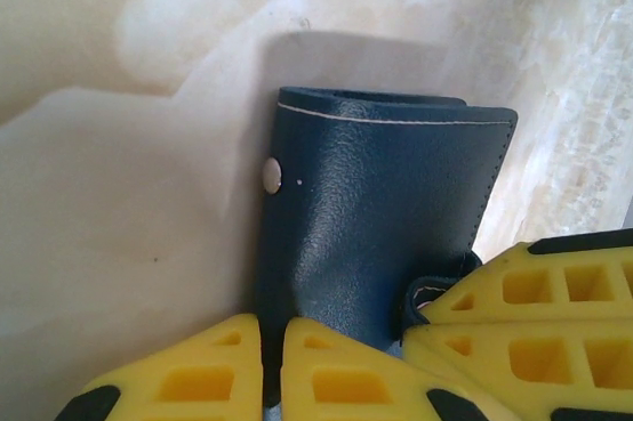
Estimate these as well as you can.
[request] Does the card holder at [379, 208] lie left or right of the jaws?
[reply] In the photo, the card holder at [379, 208] is found to the right of the gripper.
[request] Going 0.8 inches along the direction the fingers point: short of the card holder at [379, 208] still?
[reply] no
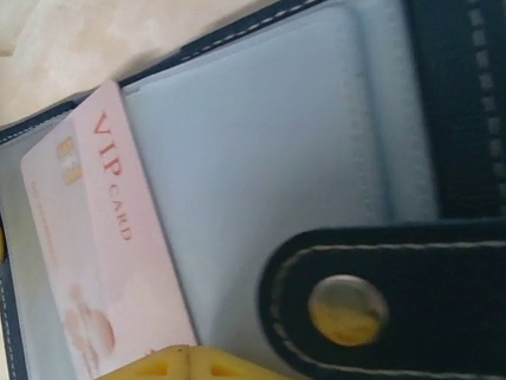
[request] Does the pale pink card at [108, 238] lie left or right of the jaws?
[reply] In the photo, the pale pink card at [108, 238] is found to the left of the gripper.
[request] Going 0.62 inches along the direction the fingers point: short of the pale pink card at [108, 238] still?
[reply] yes
